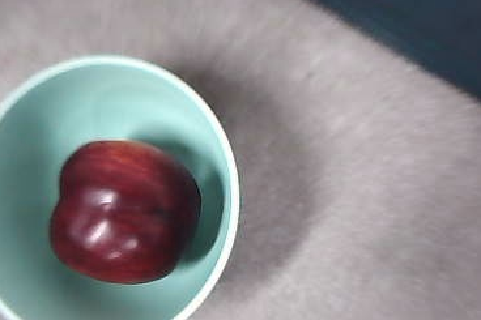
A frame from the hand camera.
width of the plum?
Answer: 57 mm
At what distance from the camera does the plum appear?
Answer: 233 mm
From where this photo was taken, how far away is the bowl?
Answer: 266 mm
